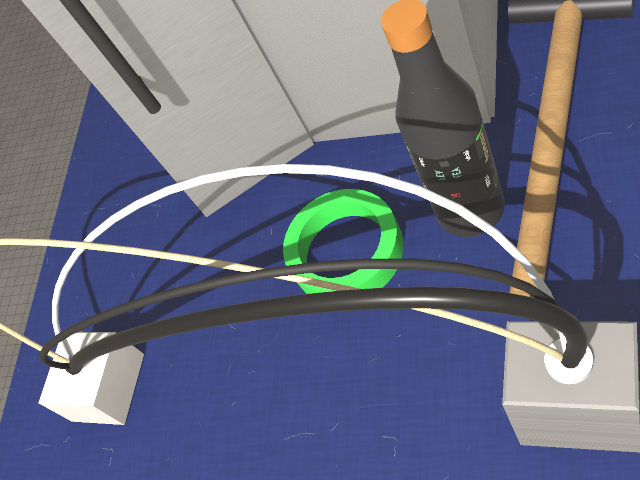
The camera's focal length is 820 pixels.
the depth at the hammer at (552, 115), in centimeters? ~69.7 centimetres
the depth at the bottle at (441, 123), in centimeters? ~57.4 centimetres
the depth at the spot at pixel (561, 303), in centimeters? ~63.7 centimetres
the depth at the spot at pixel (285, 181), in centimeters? ~79.3 centimetres
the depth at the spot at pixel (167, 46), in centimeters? ~64.7 centimetres
